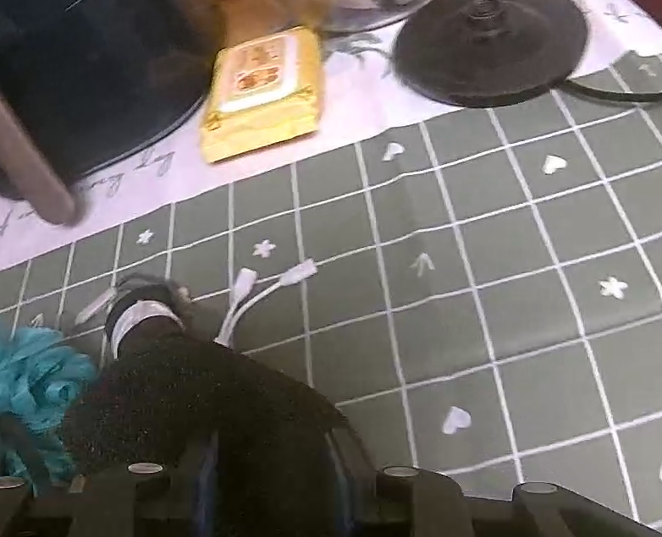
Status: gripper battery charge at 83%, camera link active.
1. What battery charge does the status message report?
83%
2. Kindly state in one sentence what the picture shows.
The picture shows a cloth-covered surface holding a yellow packet, a round black base, white cable connectors, a teal ruffled item and several dark objects, viewed from above a gripper.
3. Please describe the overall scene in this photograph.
A surface is covered by a grey-green cloth with a white grid and small printed shapes, alongside a paler cloth bearing script. A yellow packet, a round black base with a cable, and a large dark object stand towards the back. In the foreground are a teal ruffled item, white cable connectors, and a large black object near the dark gripper.
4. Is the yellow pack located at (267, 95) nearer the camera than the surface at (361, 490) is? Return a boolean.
false
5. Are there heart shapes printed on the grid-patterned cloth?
Yes, there are.
